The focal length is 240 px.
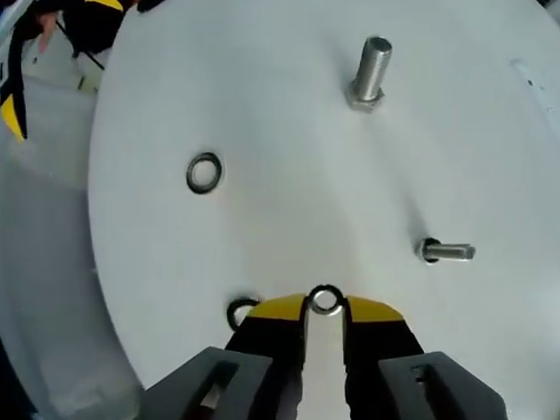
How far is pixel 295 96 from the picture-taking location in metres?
0.185

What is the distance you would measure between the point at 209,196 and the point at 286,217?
64mm

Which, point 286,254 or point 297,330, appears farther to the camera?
point 286,254

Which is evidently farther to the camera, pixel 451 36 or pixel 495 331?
pixel 451 36

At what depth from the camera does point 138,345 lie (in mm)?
177

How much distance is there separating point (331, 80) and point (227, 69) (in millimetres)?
103

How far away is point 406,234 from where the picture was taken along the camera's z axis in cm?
15.6

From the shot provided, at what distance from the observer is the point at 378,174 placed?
0.165 m

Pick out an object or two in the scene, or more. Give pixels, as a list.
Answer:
- small silver ring washer (326, 301)

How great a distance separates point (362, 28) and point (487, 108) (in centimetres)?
16.0

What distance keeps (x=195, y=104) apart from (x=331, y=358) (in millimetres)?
246

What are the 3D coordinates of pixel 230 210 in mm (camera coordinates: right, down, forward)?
(-38, 1, 179)

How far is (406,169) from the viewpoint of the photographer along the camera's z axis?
16.2cm

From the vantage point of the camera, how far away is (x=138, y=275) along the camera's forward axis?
0.185 meters

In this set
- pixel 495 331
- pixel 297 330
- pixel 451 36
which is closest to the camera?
pixel 297 330

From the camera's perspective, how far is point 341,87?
0.591ft

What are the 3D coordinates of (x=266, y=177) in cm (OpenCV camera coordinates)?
(-1.0, -2.5, 17.8)

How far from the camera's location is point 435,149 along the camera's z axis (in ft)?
0.525
